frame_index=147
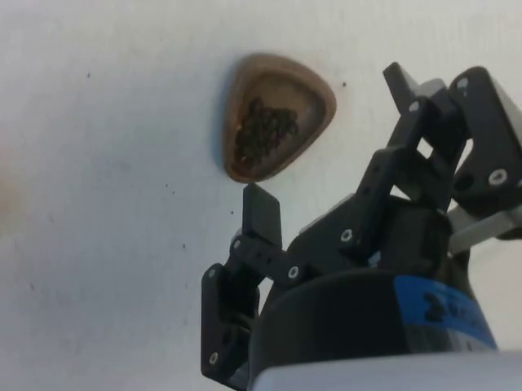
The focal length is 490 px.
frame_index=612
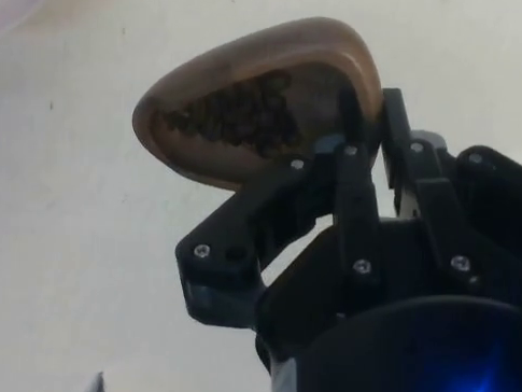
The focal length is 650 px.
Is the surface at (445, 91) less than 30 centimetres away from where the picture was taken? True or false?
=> false
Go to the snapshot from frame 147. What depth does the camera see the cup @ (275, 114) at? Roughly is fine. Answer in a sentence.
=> Along the camera's viewing axis, the cup @ (275, 114) is 36 centimetres out.
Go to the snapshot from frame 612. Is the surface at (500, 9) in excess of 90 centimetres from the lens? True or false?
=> false
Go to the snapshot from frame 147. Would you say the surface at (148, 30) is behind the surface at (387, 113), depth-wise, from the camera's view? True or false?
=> false
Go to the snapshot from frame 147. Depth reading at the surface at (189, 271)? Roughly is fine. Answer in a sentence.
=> By my estimate, the surface at (189, 271) is 43 centimetres from the camera.
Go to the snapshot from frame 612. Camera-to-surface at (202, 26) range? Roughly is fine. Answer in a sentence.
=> The z-distance from the camera to the surface at (202, 26) is 45 centimetres.
